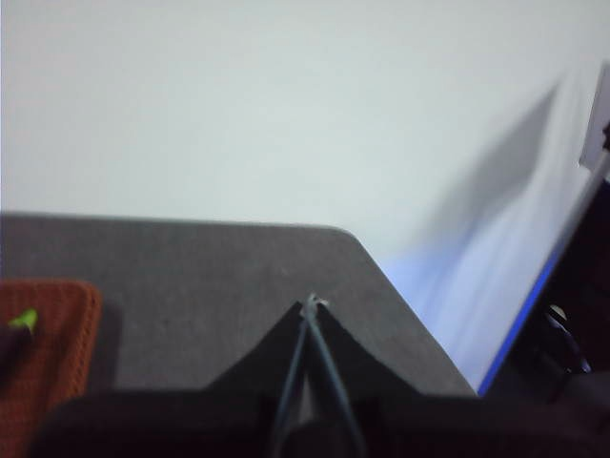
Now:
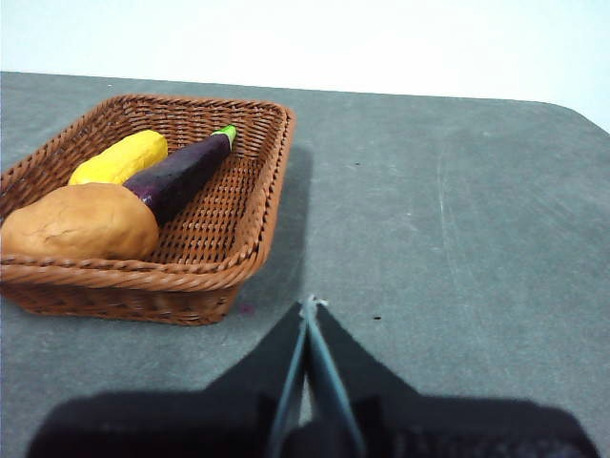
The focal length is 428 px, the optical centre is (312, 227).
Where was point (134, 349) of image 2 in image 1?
out of view
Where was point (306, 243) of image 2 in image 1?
hidden
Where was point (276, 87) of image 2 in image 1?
[89, 215]
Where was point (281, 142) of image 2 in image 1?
[84, 346]
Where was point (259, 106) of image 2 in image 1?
[62, 285]
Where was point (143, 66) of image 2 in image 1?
out of view
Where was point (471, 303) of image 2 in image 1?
out of view
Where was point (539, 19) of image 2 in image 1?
[323, 171]
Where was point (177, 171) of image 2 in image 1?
out of view
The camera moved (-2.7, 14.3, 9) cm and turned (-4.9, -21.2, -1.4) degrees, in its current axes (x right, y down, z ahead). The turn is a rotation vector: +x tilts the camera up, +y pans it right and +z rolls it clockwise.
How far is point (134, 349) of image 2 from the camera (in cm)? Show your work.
Match in image 1: out of view, so can't triangulate
Estimated depth ≈ 26.2 cm
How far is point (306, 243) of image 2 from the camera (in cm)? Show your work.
Match in image 1: hidden, so can't triangulate
Estimated depth ≈ 36.2 cm
